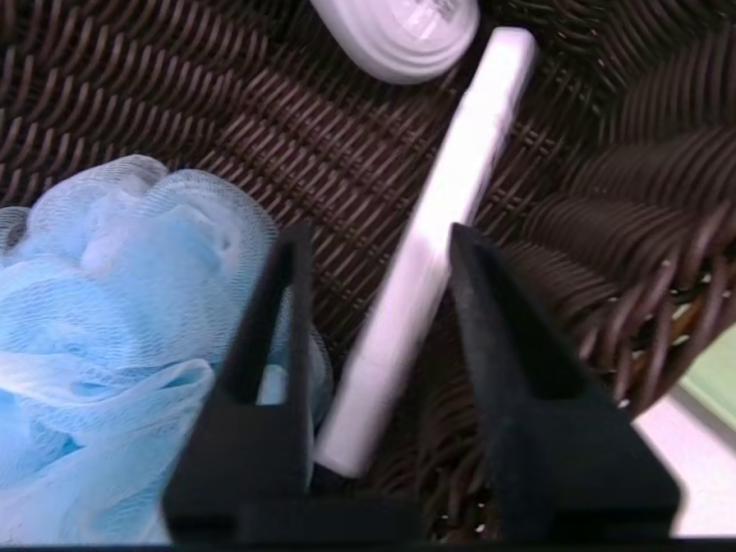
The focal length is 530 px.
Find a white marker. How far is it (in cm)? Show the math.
Location: (433, 232)
Opposite edges: (334, 470), (524, 29)
Apparent size = sqrt((524 - 334)^2 + (470 - 29)^2) = 480 px
Actual size: about 15.9 cm
Depth = focal length * actual size / apparent size = 530 * 15.9 / 480 = 17.6 cm
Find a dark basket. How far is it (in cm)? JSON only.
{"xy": [679, 208], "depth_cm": 11.3}
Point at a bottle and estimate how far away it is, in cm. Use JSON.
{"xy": [392, 10], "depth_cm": 15.7}
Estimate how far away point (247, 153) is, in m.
0.239
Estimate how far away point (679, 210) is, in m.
0.113
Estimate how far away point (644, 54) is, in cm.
15.1
